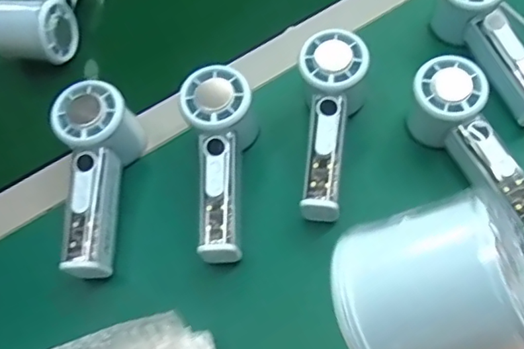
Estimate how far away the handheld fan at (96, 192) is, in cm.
43.7
